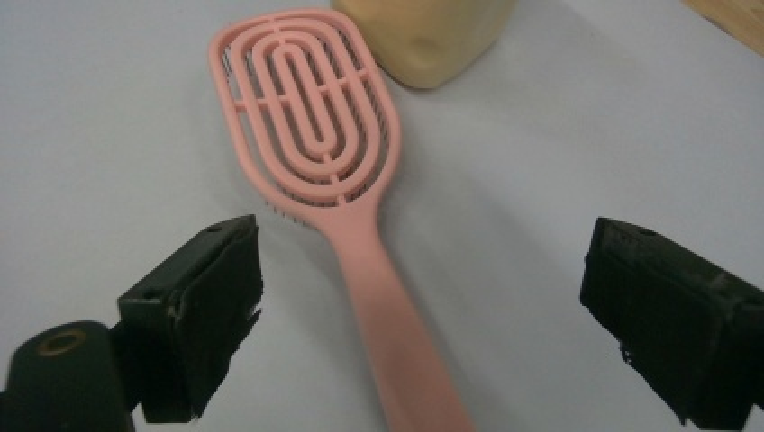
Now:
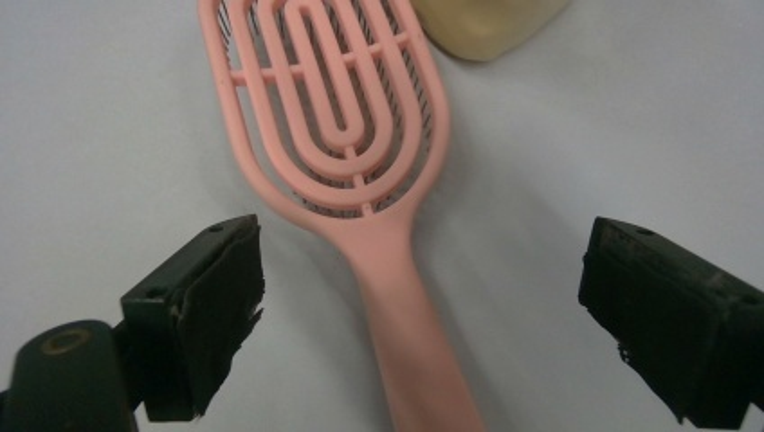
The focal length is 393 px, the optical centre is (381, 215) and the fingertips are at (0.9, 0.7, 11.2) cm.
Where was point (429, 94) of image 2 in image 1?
[385, 115]
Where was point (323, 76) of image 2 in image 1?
[304, 103]
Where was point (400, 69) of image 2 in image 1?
[363, 96]
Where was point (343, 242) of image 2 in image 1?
[325, 227]
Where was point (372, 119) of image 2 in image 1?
[343, 135]
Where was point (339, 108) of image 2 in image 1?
[318, 127]
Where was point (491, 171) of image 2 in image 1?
[441, 173]
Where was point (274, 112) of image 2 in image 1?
[268, 131]
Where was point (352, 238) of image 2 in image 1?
[331, 224]
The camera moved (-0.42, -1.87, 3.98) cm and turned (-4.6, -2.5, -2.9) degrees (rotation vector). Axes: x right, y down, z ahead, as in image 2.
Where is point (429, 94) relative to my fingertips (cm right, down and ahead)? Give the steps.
Same point in image 1: (385, 115)
Lens distortion: small
Corrected for the turn = (385, 115) rotated by (4.6, 2.5, 2.9) degrees = (408, 81)
Shift in x = 408 - 429 = -21 px
Pixels from centre = 408 - 381 = 27 px
Depth = (focal length · move right - pixels from centre · move ahead) / shift = (393 · (-0.42) - 27 · 3.98) / (-21) = (-165.06 - 107.46) / (-21) = -272.52 / (-21) = 13.0 cm
Right of the camera = (x - centre x) · depth / focal length = (429 - 381) · 13.0 / 393 = 1.6 cm
Down from the camera = (y - centre y) · depth / focal length = (94 - 215) · 13.0 / 393 = -4.0 cm
Offset = (right, down, depth) - fingertips = (1.6, -4.0, 13.0) - (0.9, 0.7, 11.2) = (0.7, -4.7, 1.8) cm
Between the fingers? no
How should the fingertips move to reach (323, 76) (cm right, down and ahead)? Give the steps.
Same point in image 1: (304, 103)
Lens distortion: small
Corrected for the turn = (304, 103) rotated by (4.6, 2.5, 2.9) degrees = (327, 66)
Shift in y = 66 - 76 = -10 px
Pixels from centre = 66 - 215 = -149 px
Depth = (focal length · move down - pixels from centre · move ahead) / shift = (393 · (-1.87) - (-149) · 3.98) / (-10) = (-734.91 - (-593.02)) / (-10) = -141.89 / (-10) = 14.2 cm
Right of the camera = (x - centre x) · depth / focal length = (323 - 381) · 14.2 / 393 = -2.1 cm
Down from the camera = (y - centre y) · depth / focal length = (76 - 215) · 14.2 / 393 = -5.0 cm
Offset = (right, down, depth) - fingertips = (-2.1, -5.0, 14.2) - (0.9, 0.7, 11.2) = (-3.0, -5.7, 3.0) cm
Between the fingers? no
